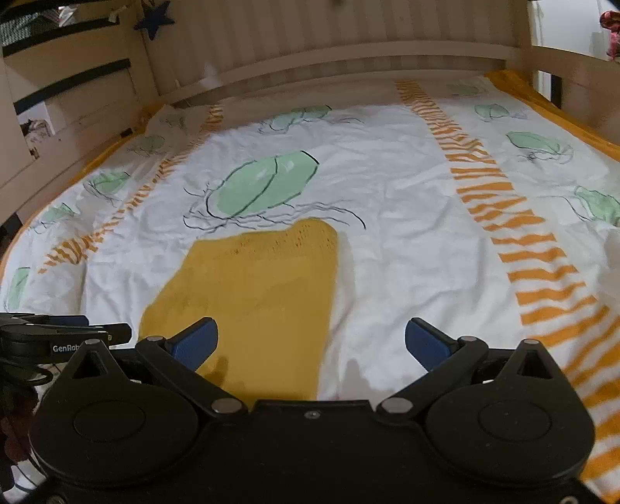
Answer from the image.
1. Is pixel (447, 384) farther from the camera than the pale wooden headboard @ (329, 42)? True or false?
false
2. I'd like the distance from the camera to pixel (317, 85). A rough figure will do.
about 107 centimetres
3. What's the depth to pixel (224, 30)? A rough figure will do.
about 98 centimetres
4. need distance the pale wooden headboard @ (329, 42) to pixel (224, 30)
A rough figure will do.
about 50 centimetres
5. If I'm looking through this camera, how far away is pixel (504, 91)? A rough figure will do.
about 75 centimetres
